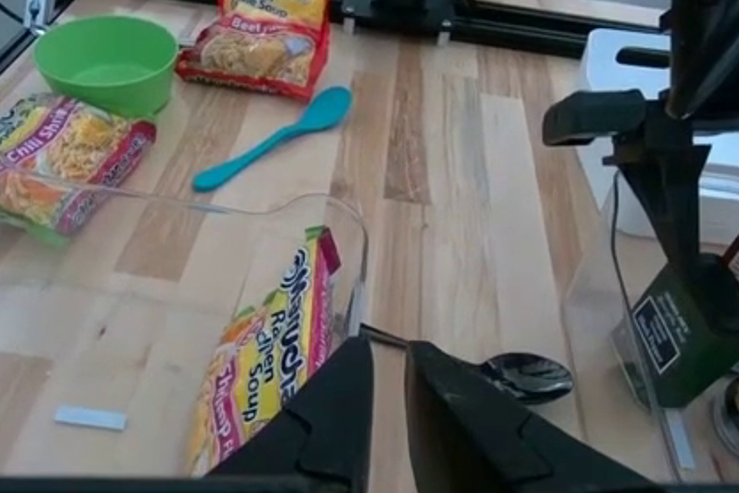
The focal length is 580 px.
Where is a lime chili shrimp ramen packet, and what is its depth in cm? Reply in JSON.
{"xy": [272, 352], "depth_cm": 25.7}
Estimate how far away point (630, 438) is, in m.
0.345
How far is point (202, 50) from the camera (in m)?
0.540
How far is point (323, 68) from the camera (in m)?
0.564
